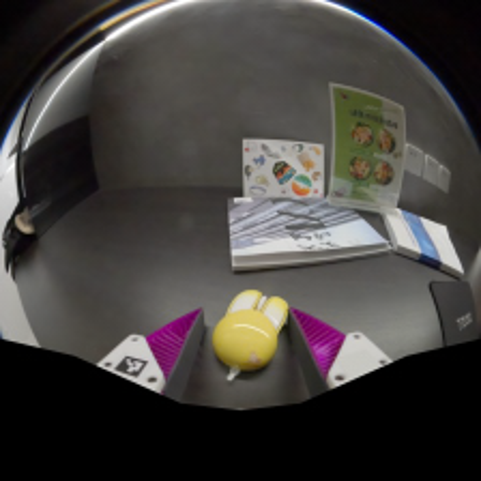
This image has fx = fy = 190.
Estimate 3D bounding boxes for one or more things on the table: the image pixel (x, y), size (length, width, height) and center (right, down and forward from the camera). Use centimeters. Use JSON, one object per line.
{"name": "yellow bunny toy", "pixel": [245, 338], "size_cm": [8.8, 5.4, 5.2], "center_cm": [0.9, 8.8, 15.9]}

